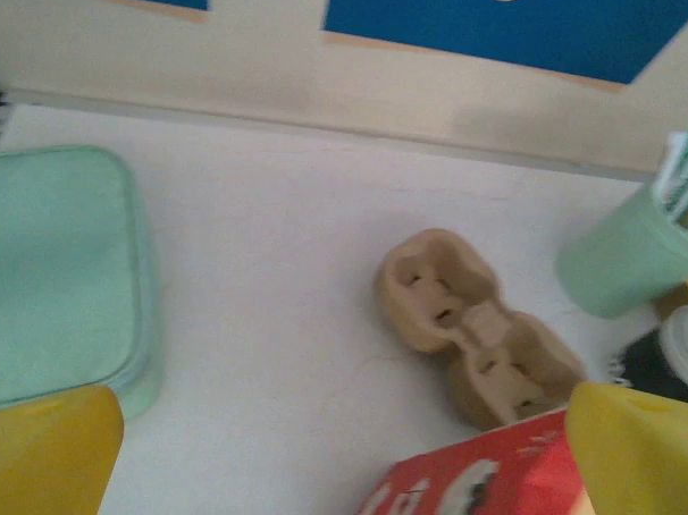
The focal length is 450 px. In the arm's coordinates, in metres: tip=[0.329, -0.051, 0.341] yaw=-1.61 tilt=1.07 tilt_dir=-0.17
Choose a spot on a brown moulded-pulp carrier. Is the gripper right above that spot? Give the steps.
Brown moulded-pulp carrier: pixel (477, 334)
Going straight down, the gripper lands at: (250, 511)
Error right in the image ≈ 0.180 m
Error up in the image ≈ 0.132 m
Image right, in the arm's axes = (cos(yaw), sin(yaw)) = (cos(-1.61), sin(-1.61)) = (-0.039, -0.999)
Image up, in the arm's axes = (-sin(yaw), cos(yaw)) = (0.999, -0.039)
Move = error right * image right + error up * image up = 0.180 * (-0.039, -0.999) + 0.132 * (0.999, -0.039) = (0.125, -0.185) m
New position = tip + move = (0.329, -0.051) + (0.125, -0.185) = (0.454, -0.236) m
Distance to move = sqrt(0.125^2 + (-0.185)^2) = 0.223 m
Lined up (within 0.02 m)? 0.223 >= 0.02, so no
